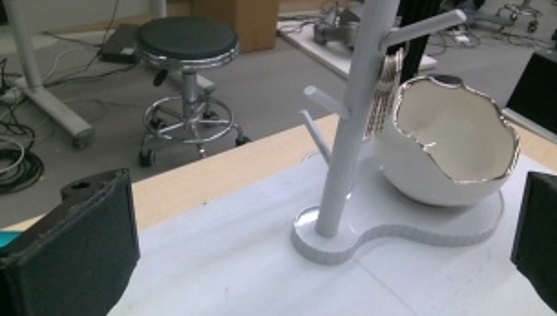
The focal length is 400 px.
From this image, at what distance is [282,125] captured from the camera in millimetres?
1718

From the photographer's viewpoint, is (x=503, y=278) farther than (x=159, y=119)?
No

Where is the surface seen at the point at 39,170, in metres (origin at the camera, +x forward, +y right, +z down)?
(1.298, -0.780, 0.042)

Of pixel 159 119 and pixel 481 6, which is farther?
pixel 481 6

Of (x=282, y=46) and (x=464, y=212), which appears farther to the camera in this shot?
(x=282, y=46)

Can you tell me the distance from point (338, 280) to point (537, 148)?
1.394 feet

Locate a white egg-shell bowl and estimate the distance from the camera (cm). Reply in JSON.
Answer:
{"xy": [450, 139], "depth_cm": 42.2}

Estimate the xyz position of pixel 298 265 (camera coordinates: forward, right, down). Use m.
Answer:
(0.334, 0.017, 0.091)

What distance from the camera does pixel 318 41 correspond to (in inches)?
96.15

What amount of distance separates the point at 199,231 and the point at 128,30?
2.149 metres

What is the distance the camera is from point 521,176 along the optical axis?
0.478 m

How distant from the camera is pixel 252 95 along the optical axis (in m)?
1.894

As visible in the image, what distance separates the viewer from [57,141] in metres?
1.446

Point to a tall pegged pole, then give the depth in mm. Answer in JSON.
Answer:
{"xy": [355, 119], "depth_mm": 271}

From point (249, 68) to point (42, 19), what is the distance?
95.8 cm

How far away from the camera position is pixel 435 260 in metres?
0.354

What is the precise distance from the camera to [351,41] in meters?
2.271

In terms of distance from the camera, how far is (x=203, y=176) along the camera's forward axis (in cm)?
43.9

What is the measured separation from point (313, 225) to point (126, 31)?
215.4 centimetres
